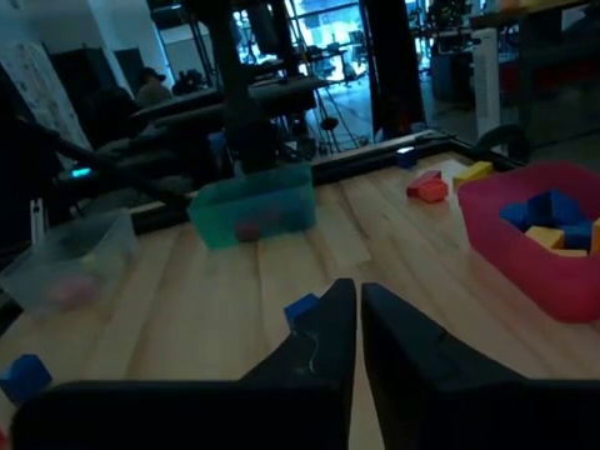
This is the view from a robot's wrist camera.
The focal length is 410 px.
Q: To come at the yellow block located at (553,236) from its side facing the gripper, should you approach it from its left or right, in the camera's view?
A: left
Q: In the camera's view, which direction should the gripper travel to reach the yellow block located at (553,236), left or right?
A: right
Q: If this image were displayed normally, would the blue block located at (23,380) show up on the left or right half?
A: left
